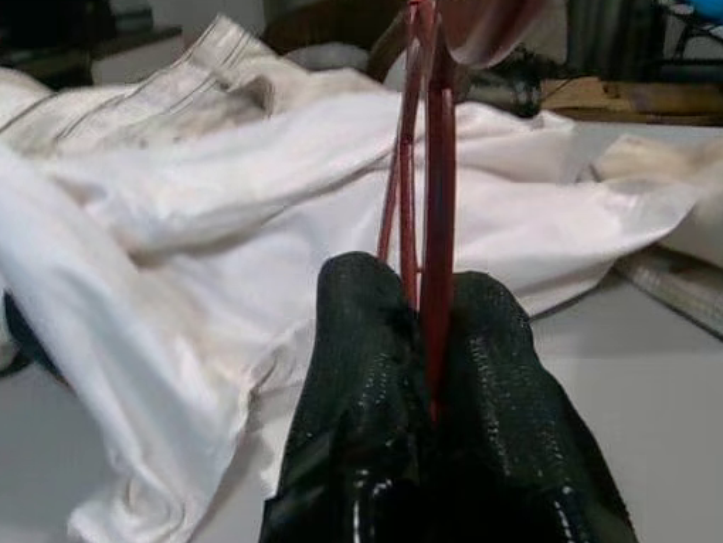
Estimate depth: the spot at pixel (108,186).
About 280 mm.
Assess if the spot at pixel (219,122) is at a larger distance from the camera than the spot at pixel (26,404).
yep
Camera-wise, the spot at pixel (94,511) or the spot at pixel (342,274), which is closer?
The closer one is the spot at pixel (342,274).
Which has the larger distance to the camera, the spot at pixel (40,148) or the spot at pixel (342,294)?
It's the spot at pixel (40,148).
